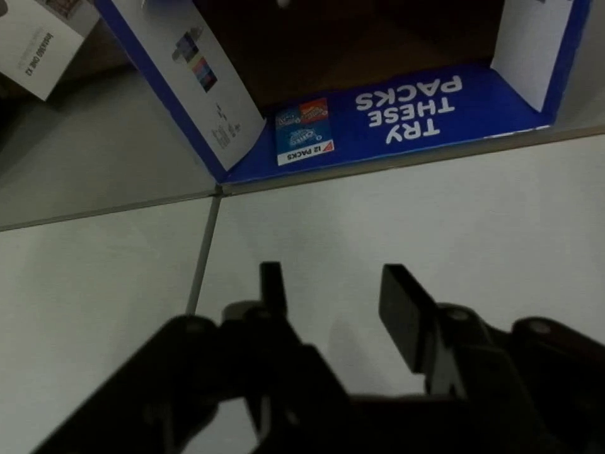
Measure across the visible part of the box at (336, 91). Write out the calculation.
True span ≈ 26.2 cm
Endpoints: (155, 91), (563, 91)
Span in pixels = 563 - 155 = 408 px
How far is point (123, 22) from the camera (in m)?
0.287
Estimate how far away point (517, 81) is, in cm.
31.9
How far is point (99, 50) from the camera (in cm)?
55.9
